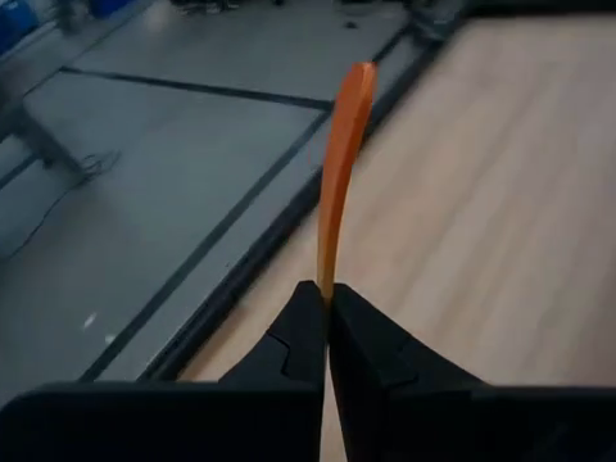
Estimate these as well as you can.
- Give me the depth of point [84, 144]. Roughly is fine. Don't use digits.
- nine feet
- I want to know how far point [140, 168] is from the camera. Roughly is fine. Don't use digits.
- eight feet
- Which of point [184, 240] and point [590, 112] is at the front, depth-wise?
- point [590, 112]
